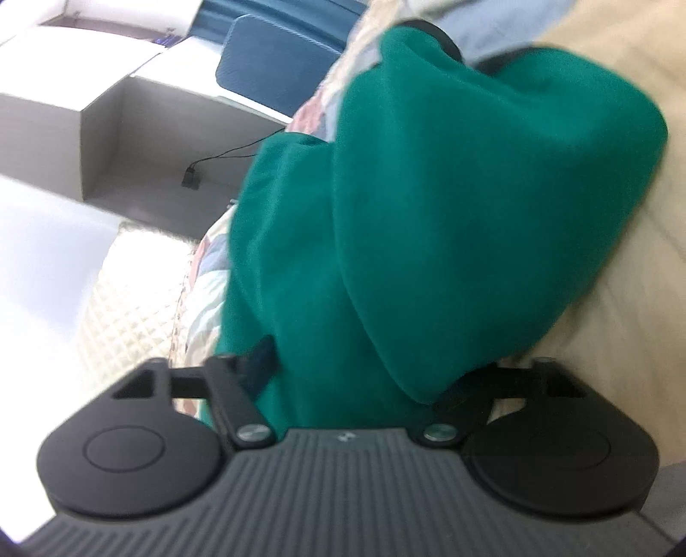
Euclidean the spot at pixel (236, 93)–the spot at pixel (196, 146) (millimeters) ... 332
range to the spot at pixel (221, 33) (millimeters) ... 1516
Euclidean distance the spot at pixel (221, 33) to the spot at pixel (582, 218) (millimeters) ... 2257
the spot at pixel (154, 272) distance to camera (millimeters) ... 1035
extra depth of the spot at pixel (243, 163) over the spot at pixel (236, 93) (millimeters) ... 244
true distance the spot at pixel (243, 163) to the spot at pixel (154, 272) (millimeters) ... 693
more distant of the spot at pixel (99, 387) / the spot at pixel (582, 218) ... spot at pixel (99, 387)
